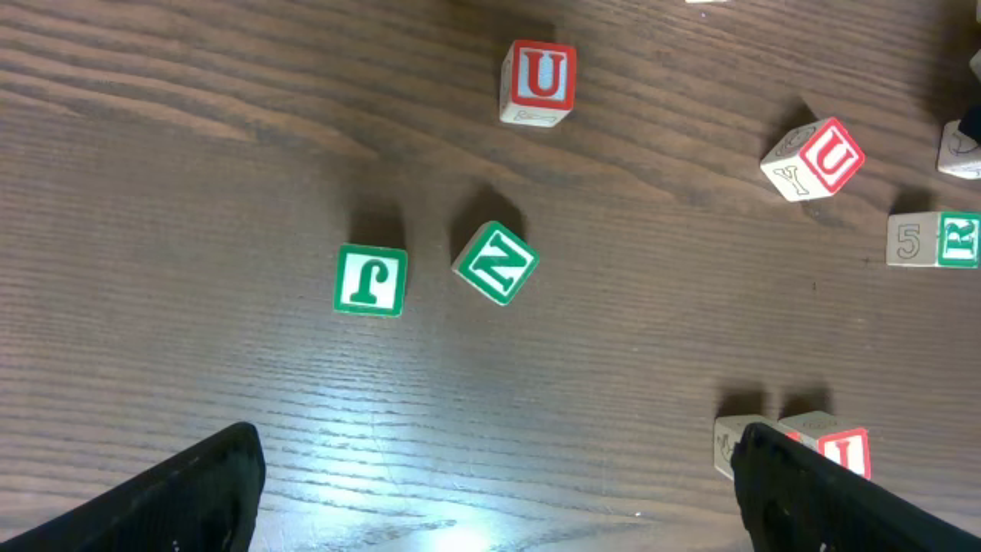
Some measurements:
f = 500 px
The forward distance from the fingertips along the gripper's pointing direction to the block near x=816, y=158 is 7.3 inches.
The depth of the green-printed cube near x=495, y=262 is 9.0 inches.
Pointing the fingers straight at the block near x=816, y=158 calls for a shift of 6.5 inches right and 0.6 inches up.
